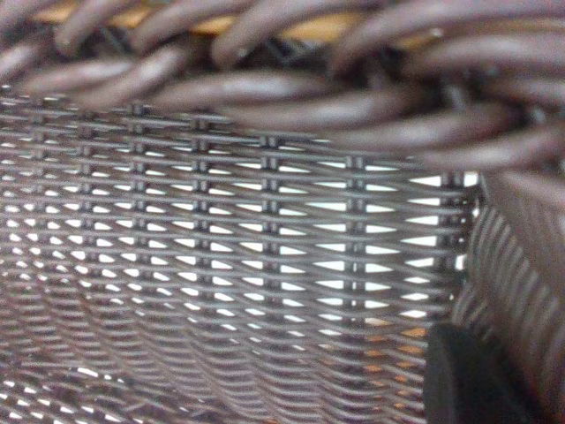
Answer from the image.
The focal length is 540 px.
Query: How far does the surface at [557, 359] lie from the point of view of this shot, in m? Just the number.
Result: 0.096
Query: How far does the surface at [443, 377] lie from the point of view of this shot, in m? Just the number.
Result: 0.107
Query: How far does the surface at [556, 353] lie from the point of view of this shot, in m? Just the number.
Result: 0.096
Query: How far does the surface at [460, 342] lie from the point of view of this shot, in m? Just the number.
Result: 0.112
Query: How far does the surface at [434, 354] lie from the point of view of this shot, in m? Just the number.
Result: 0.119
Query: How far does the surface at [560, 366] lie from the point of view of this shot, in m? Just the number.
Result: 0.095
